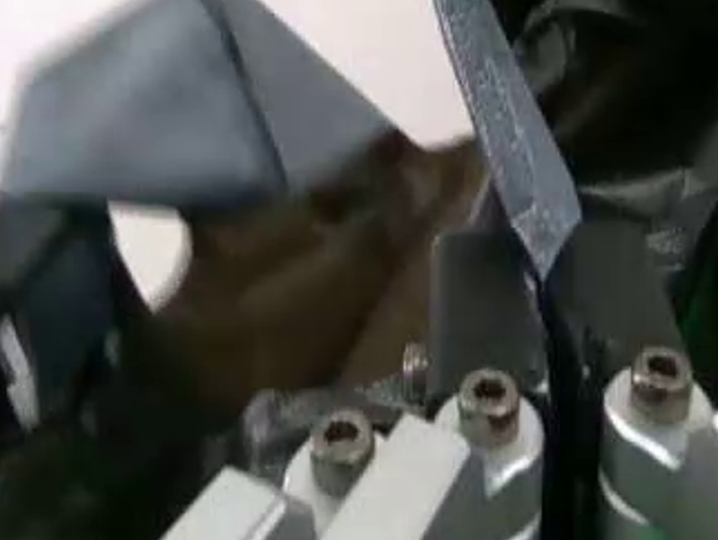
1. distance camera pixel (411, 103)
55 centimeters.
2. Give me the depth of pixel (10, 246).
19 centimeters.
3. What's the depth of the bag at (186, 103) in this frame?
21 centimeters.
